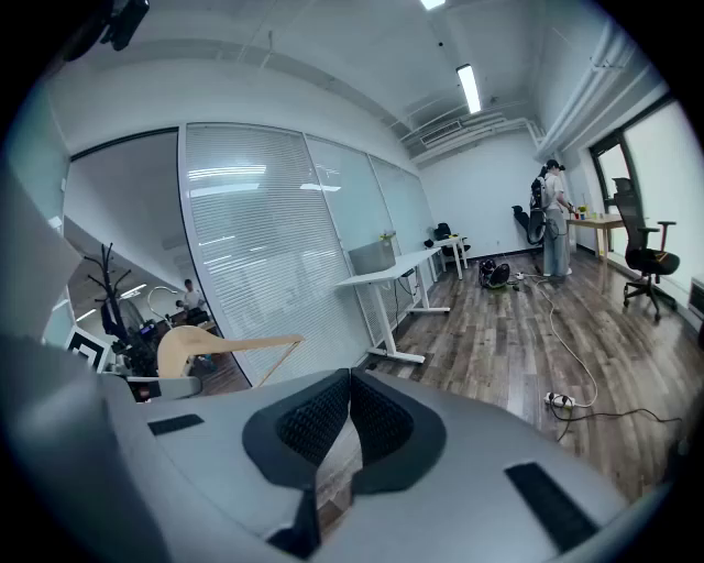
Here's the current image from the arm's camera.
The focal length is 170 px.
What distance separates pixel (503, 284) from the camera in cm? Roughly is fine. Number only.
182
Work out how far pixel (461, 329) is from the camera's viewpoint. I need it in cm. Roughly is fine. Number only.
148
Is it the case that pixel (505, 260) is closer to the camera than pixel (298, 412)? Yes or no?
No.
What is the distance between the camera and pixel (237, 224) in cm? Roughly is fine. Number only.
92
